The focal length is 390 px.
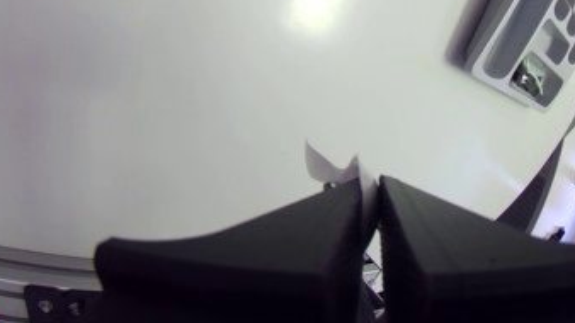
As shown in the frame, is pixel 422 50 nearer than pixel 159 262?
No

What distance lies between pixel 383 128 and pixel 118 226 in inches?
11.46

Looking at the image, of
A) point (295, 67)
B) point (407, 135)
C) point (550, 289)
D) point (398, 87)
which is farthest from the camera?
point (407, 135)

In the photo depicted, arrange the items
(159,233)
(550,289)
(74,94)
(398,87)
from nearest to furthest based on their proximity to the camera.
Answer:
(550,289), (74,94), (159,233), (398,87)

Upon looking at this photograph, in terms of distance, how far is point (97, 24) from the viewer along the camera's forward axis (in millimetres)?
230

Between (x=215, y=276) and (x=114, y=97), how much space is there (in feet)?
0.848

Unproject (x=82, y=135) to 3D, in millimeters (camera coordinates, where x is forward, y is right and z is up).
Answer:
(269, -160, 12)

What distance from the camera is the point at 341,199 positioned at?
8.7cm

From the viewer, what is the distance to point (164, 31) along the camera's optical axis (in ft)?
0.833

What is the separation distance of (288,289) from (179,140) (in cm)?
28.4

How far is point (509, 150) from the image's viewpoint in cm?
59.8

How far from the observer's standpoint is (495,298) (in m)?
0.037

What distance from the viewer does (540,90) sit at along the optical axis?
0.531 metres

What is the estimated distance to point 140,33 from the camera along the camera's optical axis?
247 millimetres

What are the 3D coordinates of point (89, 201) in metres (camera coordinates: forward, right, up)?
(0.301, -0.172, -0.041)

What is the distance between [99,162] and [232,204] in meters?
0.136

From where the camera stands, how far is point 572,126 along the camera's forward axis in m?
0.752

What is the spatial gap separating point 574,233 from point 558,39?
1435mm

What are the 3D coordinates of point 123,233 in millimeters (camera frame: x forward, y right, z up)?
(334, -154, -72)

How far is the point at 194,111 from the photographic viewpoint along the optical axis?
11.84 inches

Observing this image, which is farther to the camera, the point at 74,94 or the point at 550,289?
the point at 74,94

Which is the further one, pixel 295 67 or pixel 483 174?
pixel 483 174

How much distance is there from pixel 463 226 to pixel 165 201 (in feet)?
1.012
